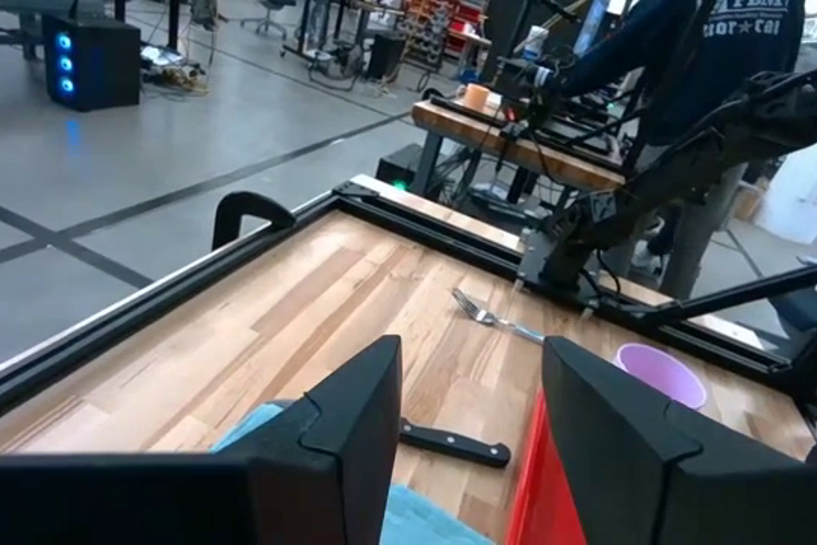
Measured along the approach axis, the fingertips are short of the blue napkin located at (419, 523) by 17.7cm.
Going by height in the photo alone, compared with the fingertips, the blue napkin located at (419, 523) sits lower.
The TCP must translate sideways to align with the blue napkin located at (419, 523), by 2.2cm to the left.
